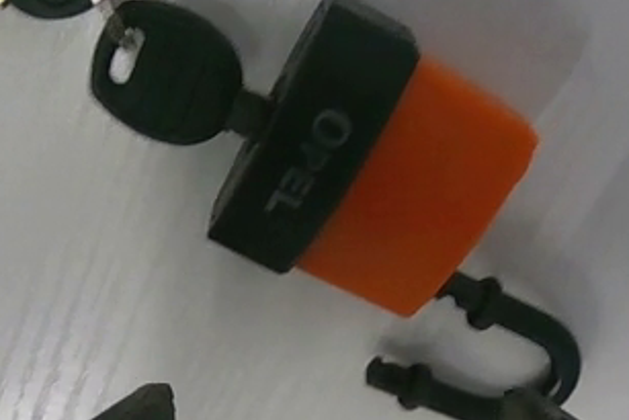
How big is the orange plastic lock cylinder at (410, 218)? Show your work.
Actual size ≈ 4.2 cm
Edges: (362, 298), (486, 93)
Size in pixels = √((486 - 362)² + (298 - 93)²) = 240 px
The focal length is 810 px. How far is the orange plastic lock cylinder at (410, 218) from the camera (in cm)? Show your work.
Distance = focal length × actual size / size in pixels = 810 × 4.2 / 240 = 14.2 cm
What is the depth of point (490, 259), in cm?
16.4
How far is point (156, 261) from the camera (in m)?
0.167
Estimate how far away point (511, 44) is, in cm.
14.4
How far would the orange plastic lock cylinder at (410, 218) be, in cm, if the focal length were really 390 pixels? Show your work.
Distance = focal length × actual size / size in pixels = 390 × 4.2 / 240 = 6.8 cm
